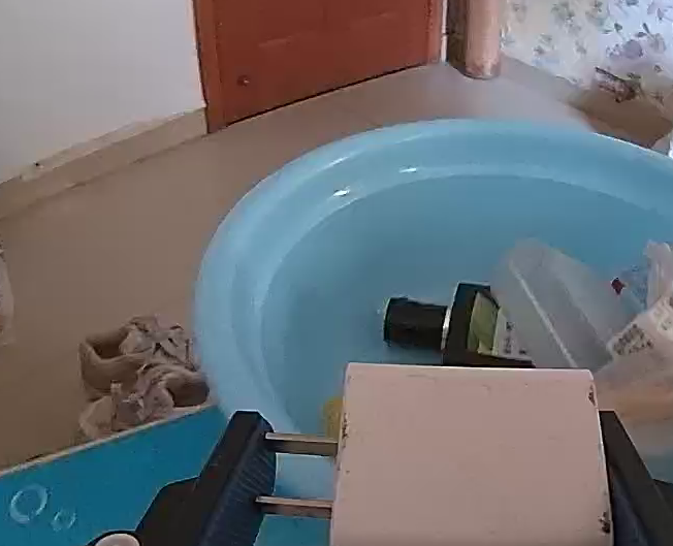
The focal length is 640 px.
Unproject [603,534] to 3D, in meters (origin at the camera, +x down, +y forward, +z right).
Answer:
(0.041, 0.086, 0.040)

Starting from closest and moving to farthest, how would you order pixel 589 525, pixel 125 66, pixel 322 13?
pixel 589 525
pixel 125 66
pixel 322 13

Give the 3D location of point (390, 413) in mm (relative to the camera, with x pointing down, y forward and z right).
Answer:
(24, 106, 9)

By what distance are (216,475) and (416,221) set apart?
24.6cm

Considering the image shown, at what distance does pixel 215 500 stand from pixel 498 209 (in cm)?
27.2

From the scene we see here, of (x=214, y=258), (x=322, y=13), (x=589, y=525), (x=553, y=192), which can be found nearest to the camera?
(x=589, y=525)

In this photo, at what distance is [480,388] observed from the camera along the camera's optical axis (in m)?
0.106

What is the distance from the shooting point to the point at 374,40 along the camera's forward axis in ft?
6.231

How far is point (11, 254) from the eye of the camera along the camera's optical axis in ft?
4.370

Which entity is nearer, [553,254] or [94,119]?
[553,254]

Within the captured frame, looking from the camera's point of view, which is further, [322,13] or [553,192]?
[322,13]

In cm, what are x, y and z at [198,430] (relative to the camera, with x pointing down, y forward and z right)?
(7.5, 29.4, -6.7)

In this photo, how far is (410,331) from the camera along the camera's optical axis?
312 millimetres

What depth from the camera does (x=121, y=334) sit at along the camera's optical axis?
3.209 ft

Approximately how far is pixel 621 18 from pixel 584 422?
1810 mm

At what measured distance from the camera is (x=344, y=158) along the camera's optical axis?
30.4cm

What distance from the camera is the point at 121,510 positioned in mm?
260

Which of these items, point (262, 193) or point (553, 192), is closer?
point (262, 193)

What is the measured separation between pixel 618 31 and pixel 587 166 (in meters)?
1.571

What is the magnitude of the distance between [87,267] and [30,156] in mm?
390

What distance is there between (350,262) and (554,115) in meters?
1.649

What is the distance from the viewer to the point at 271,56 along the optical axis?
171.8cm

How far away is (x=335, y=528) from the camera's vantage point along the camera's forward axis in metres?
0.095
